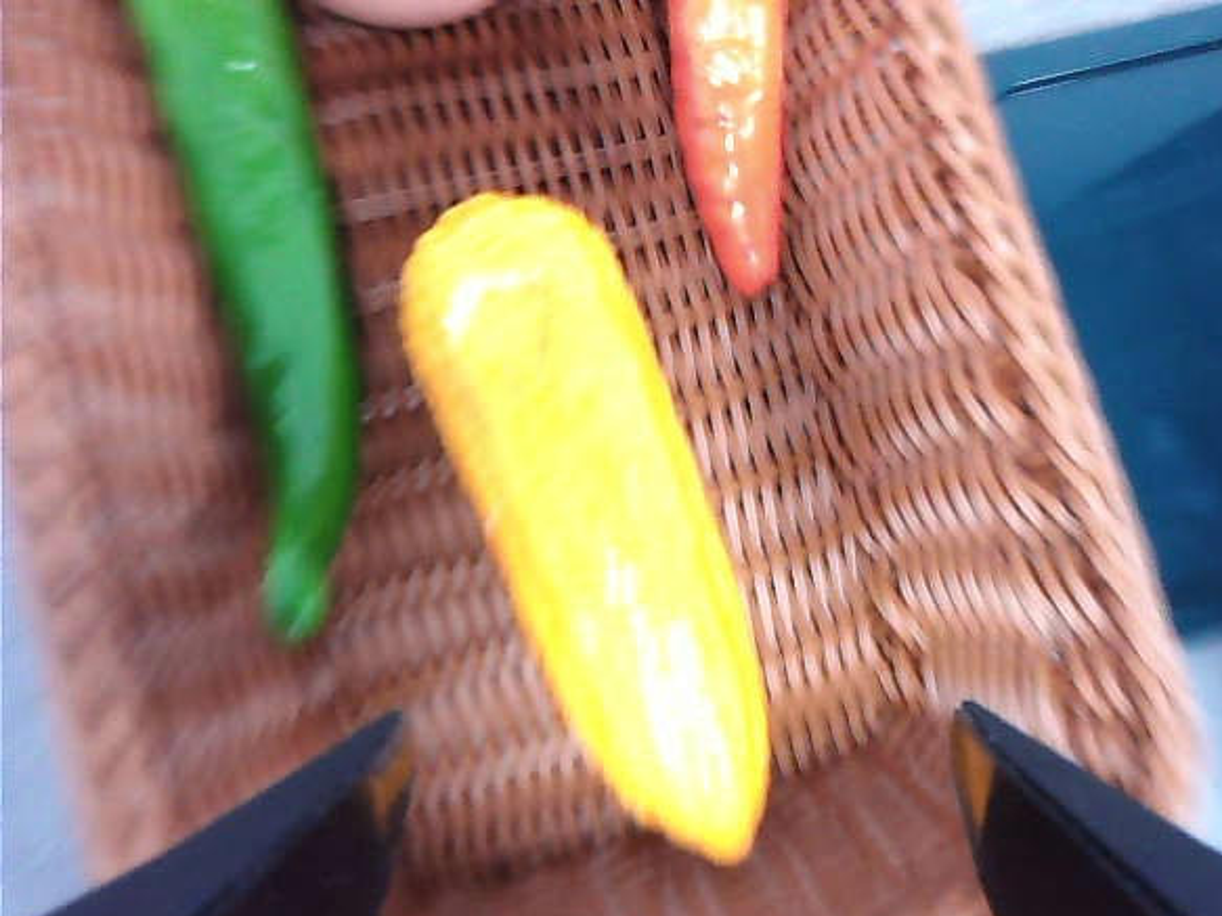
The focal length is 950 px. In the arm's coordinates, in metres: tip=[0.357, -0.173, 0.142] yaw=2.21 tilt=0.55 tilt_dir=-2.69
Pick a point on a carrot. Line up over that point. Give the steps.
Carrot: at (728, 126)
Going straight down, the gripper lands at: (656, 714)
Error right in the image ~ 0.019 m
Error up in the image ~ 0.134 m
Image right, in the arm's axes = (cos(yaw), sin(yaw)) = (cos(2.21), sin(2.21)) = (-0.597, 0.803)
Image up, in the arm's axes = (-sin(yaw), cos(yaw)) = (-0.803, -0.597)
Move = error right * image right + error up * image up = 0.019 * (-0.597, 0.803) + 0.134 * (-0.803, -0.597) = (-0.119, -0.065) m
New position = tip + move = (0.357, -0.173) + (-0.119, -0.065) = (0.238, -0.238) m
Length of the move = sqrt((-0.119)**2 + (-0.065)**2) = 0.136 m
Lined up before moving (within 0.02 m)? 0.136 >= 0.02, so no
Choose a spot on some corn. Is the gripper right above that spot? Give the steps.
Corn: at (590, 527)
Going straight down, the gripper lands at: (656, 714)
Error right in the image ~ -0.013 m
Error up in the image ~ 0.036 m
Image right, in the arm's axes = (cos(yaw), sin(yaw)) = (cos(2.21), sin(2.21)) = (-0.597, 0.803)
Image up, in the arm's axes = (-sin(yaw), cos(yaw)) = (-0.803, -0.597)
Move = error right * image right + error up * image up = -0.013 * (-0.597, 0.803) + 0.036 * (-0.803, -0.597) = (-0.021, -0.032) m
New position = tip + move = (0.357, -0.173) + (-0.021, -0.032) = (0.336, -0.205) m
Length of the move = sqrt((-0.021)**2 + (-0.032)**2) = 0.038 m
Lined up (within 0.02 m)? 0.038 >= 0.02, so no
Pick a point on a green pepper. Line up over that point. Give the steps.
Green pepper: at (263, 294)
Going straight down, the gripper lands at: (656, 714)
Error right in the image ~ -0.083 m
Error up in the image ~ 0.089 m
Image right, in the arm's axes = (cos(yaw), sin(yaw)) = (cos(2.21), sin(2.21)) = (-0.597, 0.803)
Image up, in the arm's axes = (-sin(yaw), cos(yaw)) = (-0.803, -0.597)
Move = error right * image right + error up * image up = -0.083 * (-0.597, 0.803) + 0.089 * (-0.803, -0.597) = (-0.022, -0.120) m
New position = tip + move = (0.357, -0.173) + (-0.022, -0.120) = (0.335, -0.293) m
Length of the move = sqrt((-0.022)**2 + (-0.120)**2) = 0.122 m
Lined up before moving (within 0.02 m)? 0.122 >= 0.02, so no
